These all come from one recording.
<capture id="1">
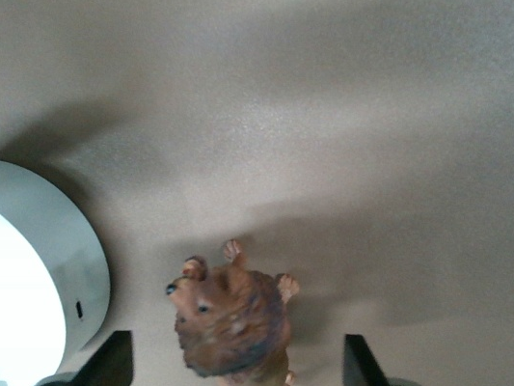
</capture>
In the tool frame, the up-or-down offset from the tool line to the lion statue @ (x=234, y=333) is 35 millimeters up.
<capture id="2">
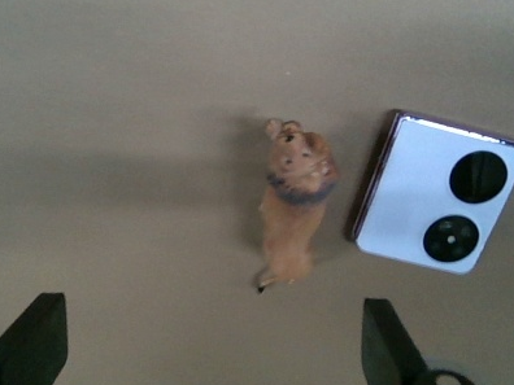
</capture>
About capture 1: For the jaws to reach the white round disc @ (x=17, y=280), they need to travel 95 millimeters to the left, 35 millimeters up and 1 millimeter back.
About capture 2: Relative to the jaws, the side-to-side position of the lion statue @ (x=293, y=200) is 30 millimeters to the right.
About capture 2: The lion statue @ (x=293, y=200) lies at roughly 214 millimeters from the camera.
